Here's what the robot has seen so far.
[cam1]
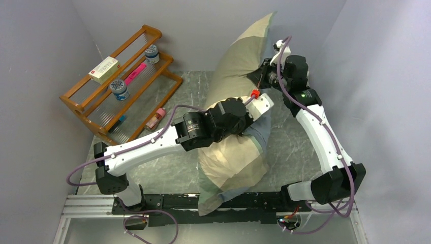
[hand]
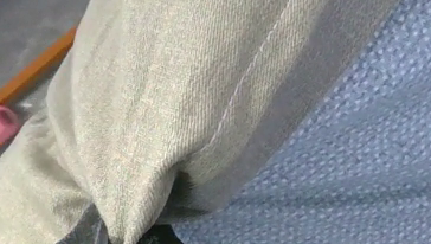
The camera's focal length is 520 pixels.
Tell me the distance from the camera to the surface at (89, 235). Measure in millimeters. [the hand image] 102 mm
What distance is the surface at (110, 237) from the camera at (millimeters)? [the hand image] 103 mm
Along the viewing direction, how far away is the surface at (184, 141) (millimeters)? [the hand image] 90 mm
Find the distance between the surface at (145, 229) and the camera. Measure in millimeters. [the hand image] 99 mm
